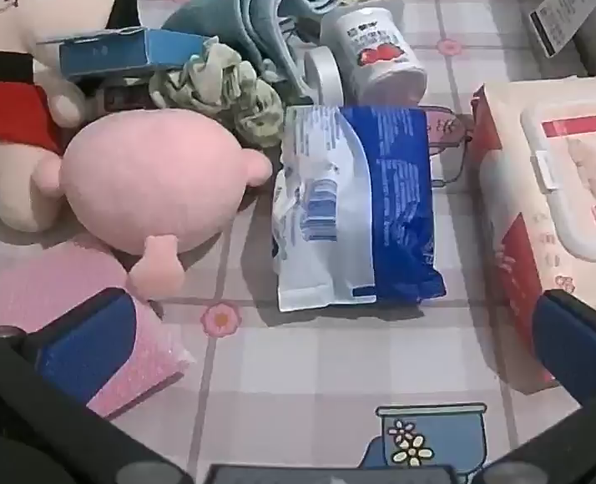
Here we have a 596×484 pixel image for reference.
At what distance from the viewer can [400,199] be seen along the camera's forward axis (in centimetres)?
30.5

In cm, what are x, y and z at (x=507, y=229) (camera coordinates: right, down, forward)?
(10.5, -0.5, 30.3)

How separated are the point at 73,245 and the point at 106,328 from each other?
0.210 m

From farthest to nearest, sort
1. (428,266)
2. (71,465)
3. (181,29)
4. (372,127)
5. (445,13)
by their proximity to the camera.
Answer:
(445,13), (181,29), (372,127), (428,266), (71,465)

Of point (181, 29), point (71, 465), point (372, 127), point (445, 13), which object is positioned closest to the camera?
point (71, 465)

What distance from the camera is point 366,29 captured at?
385mm

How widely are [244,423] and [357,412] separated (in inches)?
2.07

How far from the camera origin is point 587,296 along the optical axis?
0.258 meters

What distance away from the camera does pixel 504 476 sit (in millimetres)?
65

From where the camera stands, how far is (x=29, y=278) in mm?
317

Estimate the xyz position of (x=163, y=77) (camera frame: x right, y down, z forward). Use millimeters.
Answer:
(-79, -94, 347)

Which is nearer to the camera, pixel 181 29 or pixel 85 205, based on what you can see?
pixel 85 205

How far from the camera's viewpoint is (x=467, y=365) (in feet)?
0.952

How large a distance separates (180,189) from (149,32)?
3.53 inches

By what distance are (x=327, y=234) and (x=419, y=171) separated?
6.2 cm

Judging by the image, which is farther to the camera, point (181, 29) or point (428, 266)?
point (181, 29)

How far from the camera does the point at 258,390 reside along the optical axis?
0.294 m

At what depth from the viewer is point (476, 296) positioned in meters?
0.315

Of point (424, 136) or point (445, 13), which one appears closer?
point (424, 136)

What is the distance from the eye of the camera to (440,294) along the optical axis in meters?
0.300

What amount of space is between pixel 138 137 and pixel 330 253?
11.3 centimetres

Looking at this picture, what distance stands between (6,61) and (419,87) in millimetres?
265

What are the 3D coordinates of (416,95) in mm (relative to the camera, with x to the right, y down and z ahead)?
(76, -94, 388)
